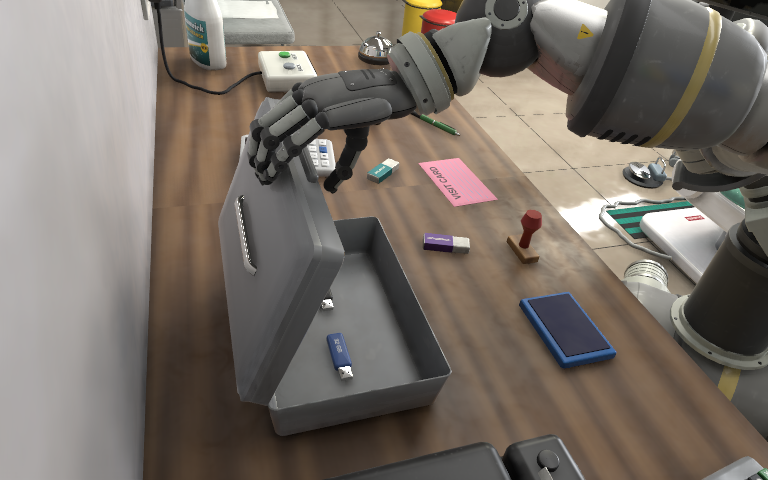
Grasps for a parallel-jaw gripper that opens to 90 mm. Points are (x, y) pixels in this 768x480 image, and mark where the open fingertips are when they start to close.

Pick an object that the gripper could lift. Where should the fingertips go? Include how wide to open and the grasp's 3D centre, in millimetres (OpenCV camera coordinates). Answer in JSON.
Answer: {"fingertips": [[453, 232], [456, 262]], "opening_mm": 63, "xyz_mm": [95, 9, 727]}

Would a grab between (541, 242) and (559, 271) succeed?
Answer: No

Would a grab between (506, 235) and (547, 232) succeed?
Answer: Yes

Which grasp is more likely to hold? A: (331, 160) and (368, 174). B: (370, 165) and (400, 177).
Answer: B

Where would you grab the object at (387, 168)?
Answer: [[364, 181], [403, 166]]

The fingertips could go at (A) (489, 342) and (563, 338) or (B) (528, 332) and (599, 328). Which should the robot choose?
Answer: B

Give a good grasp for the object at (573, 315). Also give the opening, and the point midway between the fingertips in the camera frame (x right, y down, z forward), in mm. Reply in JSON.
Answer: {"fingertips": [[530, 336], [597, 324]], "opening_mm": 90, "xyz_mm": [207, 104, 624]}

